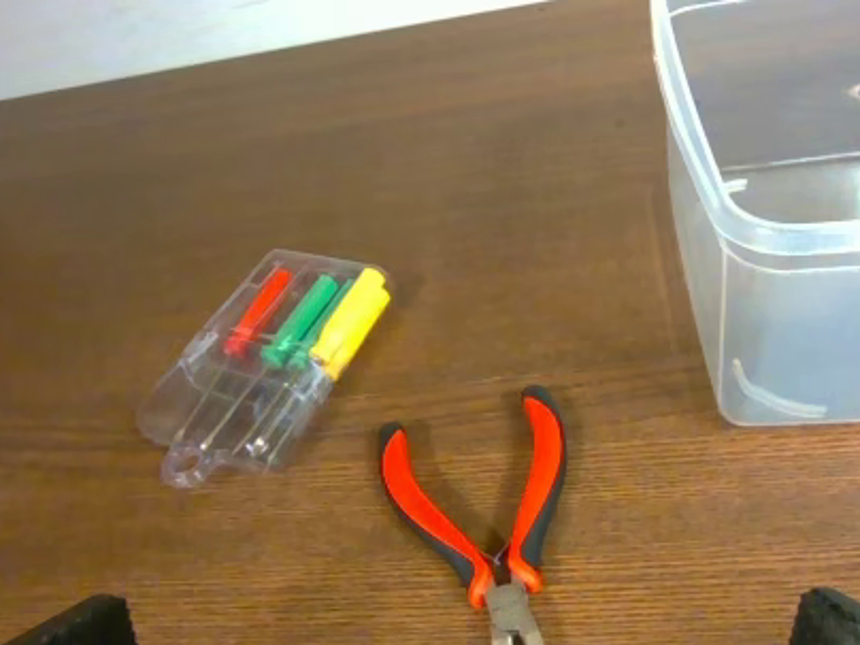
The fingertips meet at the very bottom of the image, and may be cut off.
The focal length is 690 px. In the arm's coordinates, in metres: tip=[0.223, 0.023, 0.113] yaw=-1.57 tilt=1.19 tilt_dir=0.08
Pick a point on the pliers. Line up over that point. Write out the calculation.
Pliers: pixel (533, 514)
Where the gripper would land: below the image
Error right in the image ≈ 0.002 m
Error up in the image ≈ 0.086 m
Image right, in the arm's axes = (cos(yaw), sin(yaw)) = (cos(-1.57), sin(-1.57)) = (0.001, -1.000)
Image up, in the arm's axes = (-sin(yaw), cos(yaw)) = (1.000, 0.001)
Move = error right * image right + error up * image up = 0.002 * (0.001, -1.000) + 0.086 * (1.000, 0.001) = (0.086, -0.002) m
Target = tip + move = (0.223, 0.023) + (0.086, -0.002) = (0.309, 0.021) m
Length of the move = sqrt(0.086^2 + (-0.002)^2) = 0.086 m
Lined up before moving (within 0.02 m)? 0.086 >= 0.02, so no
